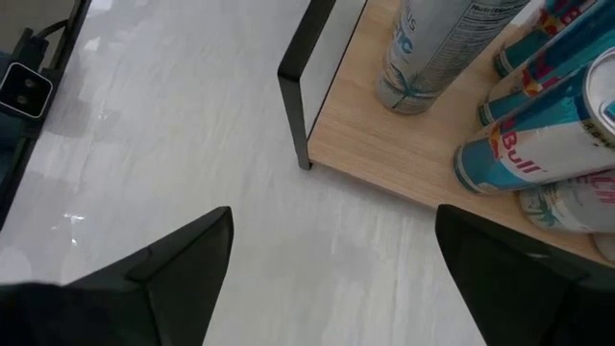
In the gripper's frame of reference, is the silver can at 445,29 up or down from the jaws' axis, and how much? In centimetres, please.
Answer:
6.9 cm up
How far does the hand have to reach forward to get level with the silver can at 445,29? In centimetres, please.
Answer:
8.6 cm
Left or right of the claw is the silver can at 445,29?
Answer:
right
